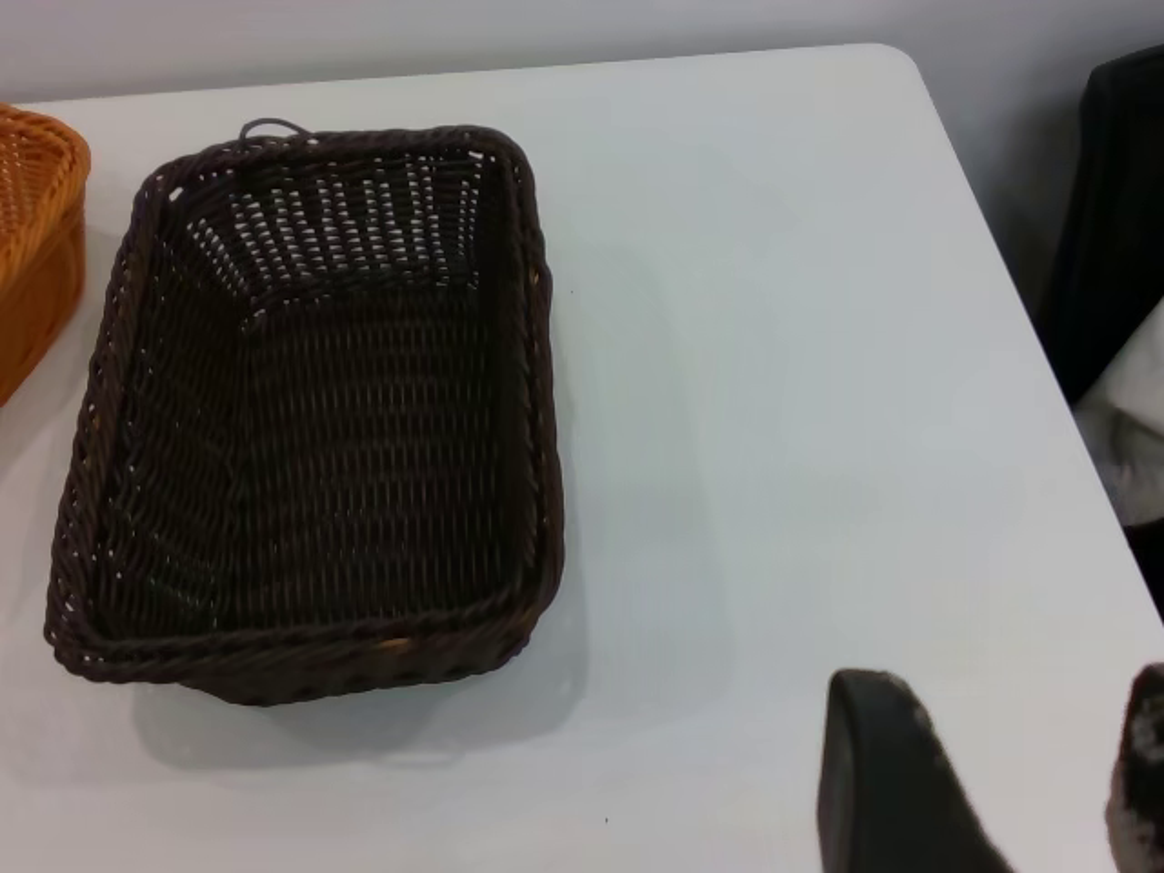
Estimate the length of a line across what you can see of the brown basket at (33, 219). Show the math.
Physical span ≈ 14.0 cm
Edges: (45, 115), (45, 355)
Span in pixels = 355 − 115 = 240 px
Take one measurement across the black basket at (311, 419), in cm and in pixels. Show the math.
Physical span ≈ 21.1 cm
Edges: (82, 405), (556, 423)
Span in pixels = √((556 − 82)² + (423 − 405)²) = 474 px
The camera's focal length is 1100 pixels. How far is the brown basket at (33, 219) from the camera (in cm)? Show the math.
Distance = focal length × physical span / span in pixels = 1100 × 14.0 / 240 = 64.2 cm
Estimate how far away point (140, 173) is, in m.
0.740
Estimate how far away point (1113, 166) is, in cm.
84.7
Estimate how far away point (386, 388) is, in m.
0.604
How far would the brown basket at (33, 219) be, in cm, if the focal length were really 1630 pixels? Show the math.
Distance = focal length × physical span / span in pixels = 1630 × 14.0 / 240 = 95.1 cm
